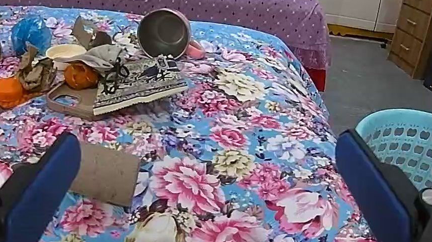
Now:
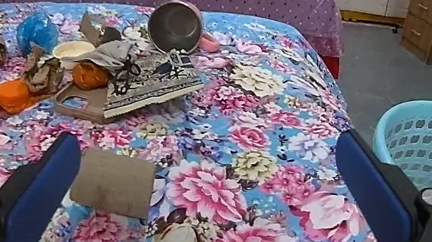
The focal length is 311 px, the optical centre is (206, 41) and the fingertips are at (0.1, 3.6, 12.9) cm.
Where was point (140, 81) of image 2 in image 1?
[129, 83]
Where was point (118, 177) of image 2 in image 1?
[105, 170]
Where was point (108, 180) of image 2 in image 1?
[96, 172]
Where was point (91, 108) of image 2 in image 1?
[81, 106]
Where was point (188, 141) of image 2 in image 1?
[171, 138]
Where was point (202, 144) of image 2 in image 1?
[184, 141]
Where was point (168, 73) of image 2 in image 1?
[154, 75]
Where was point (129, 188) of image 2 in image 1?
[115, 179]
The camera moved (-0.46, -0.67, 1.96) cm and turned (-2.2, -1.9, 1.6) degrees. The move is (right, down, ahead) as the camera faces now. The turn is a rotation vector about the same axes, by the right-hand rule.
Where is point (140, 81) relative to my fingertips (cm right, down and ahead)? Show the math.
Same point in image 1: (129, 83)
Lens distortion: small
Corrected for the turn = (129, 83) rotated by (2.2, 1.9, -1.6) degrees = (141, 73)
Shift in y = 73 − 81 = -8 px, too small to triangulate
Depth ≈ 30.7 cm
Right of the camera ≈ -6.6 cm
Down from the camera ≈ 4.1 cm
From the fingertips = (right, down, depth) − fingertips = (-6.6, 4.1, 30.7) − (0.1, 3.6, 12.9) = (-6.7, 0.5, 17.8) cm
If I closed now, would that point be between the fingertips? no
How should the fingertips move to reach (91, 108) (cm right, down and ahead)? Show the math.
Same point in image 1: (81, 106)
Lens distortion: too large to triangulate
Depth ≈ 29.5 cm
Right of the camera ≈ -11.7 cm
Down from the camera ≈ 6.8 cm
From the fingertips = (right, down, depth) − fingertips = (-11.7, 6.8, 29.5) − (0.1, 3.6, 12.9) = (-11.8, 3.2, 16.6) cm
If I closed now, would that point be between the fingertips? no
